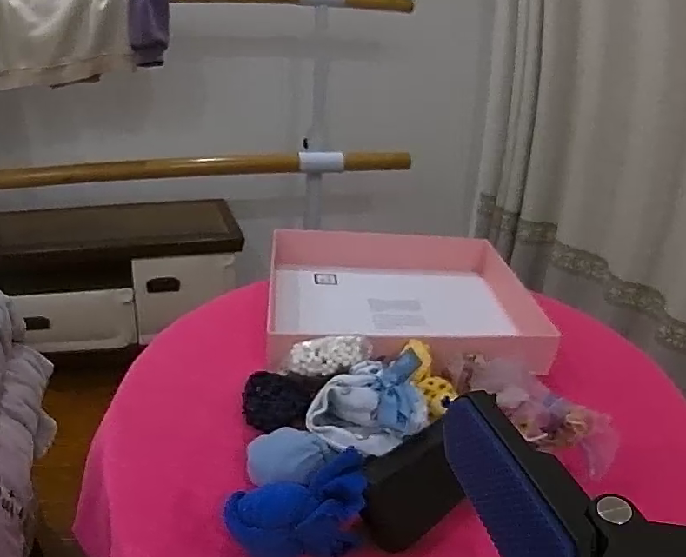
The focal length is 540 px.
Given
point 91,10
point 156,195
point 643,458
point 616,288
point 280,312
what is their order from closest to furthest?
point 643,458
point 280,312
point 91,10
point 616,288
point 156,195

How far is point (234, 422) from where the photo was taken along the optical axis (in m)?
0.484

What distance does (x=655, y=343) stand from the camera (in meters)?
1.405

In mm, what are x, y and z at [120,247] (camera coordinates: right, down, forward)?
(-669, -91, 1574)

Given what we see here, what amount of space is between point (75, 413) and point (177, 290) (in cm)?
51.9

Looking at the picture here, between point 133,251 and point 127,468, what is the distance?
1309mm

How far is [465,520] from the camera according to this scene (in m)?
0.412

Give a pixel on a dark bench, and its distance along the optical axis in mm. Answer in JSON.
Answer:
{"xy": [76, 238], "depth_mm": 1538}

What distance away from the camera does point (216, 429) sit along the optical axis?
47.3 cm

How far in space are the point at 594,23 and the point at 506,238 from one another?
34.17 inches

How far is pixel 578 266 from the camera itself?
173.7 cm

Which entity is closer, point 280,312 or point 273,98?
point 280,312

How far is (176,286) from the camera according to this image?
5.659 feet

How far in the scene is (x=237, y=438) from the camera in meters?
0.466

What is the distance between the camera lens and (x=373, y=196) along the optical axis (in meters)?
2.283

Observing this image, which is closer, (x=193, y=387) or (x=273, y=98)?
(x=193, y=387)

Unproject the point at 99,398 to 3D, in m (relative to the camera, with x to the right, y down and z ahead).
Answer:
(-0.756, 0.397, 1.611)

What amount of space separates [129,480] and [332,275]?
1.403 feet
